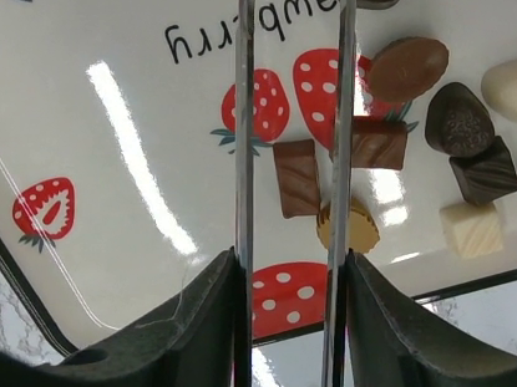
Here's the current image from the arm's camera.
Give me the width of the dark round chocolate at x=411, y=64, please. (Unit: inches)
about 1.3 inches

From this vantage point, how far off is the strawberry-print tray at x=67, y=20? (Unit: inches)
about 8.4 inches

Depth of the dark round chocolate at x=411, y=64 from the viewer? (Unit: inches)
about 8.2 inches

